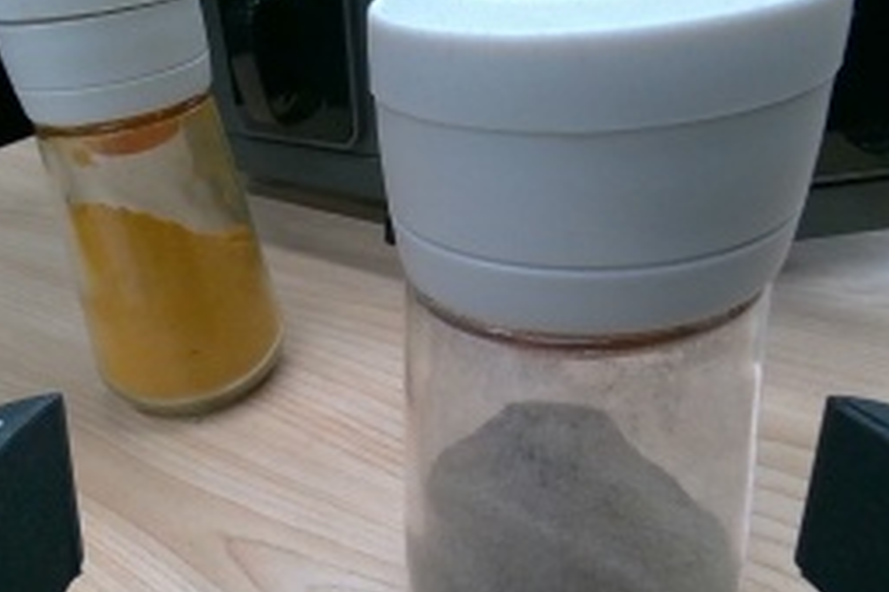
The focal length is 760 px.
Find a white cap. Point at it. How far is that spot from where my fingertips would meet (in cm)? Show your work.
Where the fingertips would meet: at (433, 415), depth ≈ 11.2 cm
White cap: at (92, 12), depth ≈ 21.0 cm
Ahead = object depth − fingertip depth = 21.0 − 11.2 = 9.8 cm
Right of the fingertips ≈ -8.7 cm
Down from the fingertips ≈ -10.6 cm
Straight-line distance = √(ahead² + right² + down²) = √(9.8² + (-8.7)² + (-10.6)²) = 16.9 cm
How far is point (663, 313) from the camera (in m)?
0.103
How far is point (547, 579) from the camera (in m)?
0.130
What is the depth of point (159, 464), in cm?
26.6
